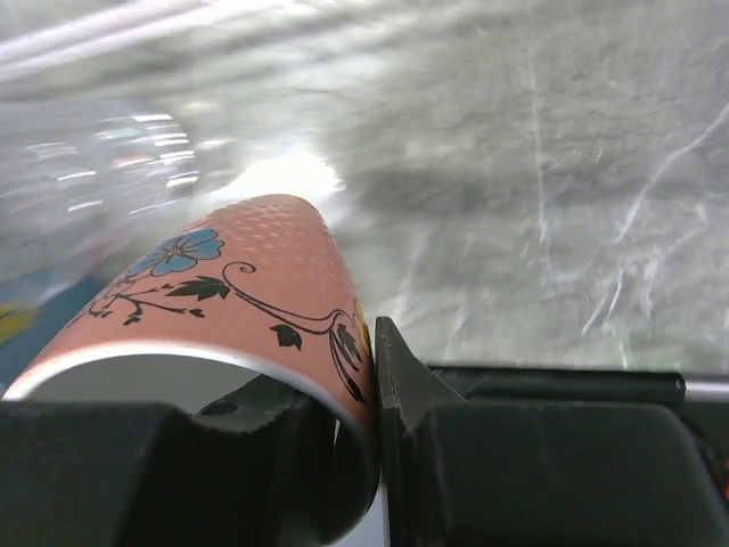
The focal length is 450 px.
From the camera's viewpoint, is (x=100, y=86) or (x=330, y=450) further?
(x=100, y=86)

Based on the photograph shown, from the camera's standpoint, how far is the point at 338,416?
91mm

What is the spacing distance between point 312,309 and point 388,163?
13.6cm

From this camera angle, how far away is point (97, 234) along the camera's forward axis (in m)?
0.294

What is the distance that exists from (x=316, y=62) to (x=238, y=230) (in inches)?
4.84

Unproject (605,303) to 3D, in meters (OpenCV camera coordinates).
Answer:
(0.121, 0.017, 0.231)

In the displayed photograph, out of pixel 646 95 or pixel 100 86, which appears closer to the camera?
pixel 646 95

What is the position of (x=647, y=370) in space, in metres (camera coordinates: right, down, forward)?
(0.151, 0.055, 0.243)

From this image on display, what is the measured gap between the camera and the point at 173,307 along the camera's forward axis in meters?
0.089

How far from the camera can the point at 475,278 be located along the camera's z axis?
242mm

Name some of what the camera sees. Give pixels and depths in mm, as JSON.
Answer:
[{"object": "salmon flowered mug", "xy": [228, 296], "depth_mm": 95}]

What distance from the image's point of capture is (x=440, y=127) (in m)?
0.210

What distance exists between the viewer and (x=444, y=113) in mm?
206

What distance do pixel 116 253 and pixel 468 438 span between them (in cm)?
32.0

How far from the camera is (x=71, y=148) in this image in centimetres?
26.7

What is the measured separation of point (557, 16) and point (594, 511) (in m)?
0.200

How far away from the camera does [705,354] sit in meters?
0.231

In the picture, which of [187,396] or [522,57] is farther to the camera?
[522,57]
